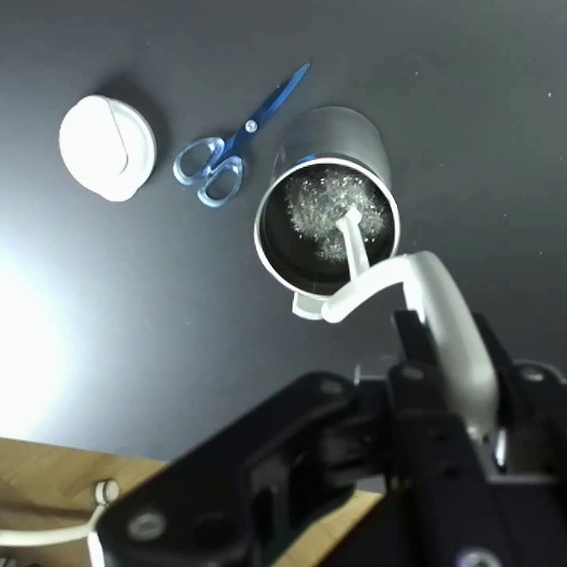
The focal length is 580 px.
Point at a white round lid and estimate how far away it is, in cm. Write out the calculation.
Location: (108, 140)
Endpoints: (85, 186), (128, 106)
Span in the image = √((128 - 85)² + (186 - 106)²) = 91 px
Real span ≈ 8.8 cm
Depth = focal length × real span / span in the image = 580 × 8.8 / 91 = 56.1 cm
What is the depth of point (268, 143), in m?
0.54
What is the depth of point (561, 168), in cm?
55.0
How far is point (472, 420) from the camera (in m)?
0.13
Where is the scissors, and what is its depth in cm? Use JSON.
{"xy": [224, 162], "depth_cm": 54.7}
